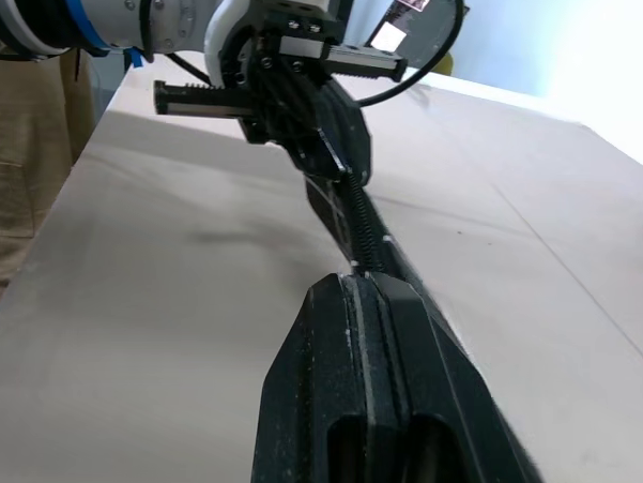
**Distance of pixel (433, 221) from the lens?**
36.0 cm

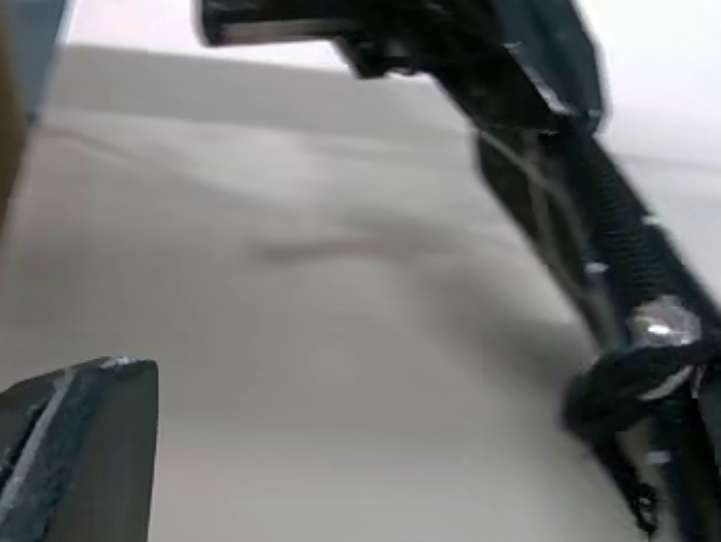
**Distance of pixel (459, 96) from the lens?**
18.4 cm

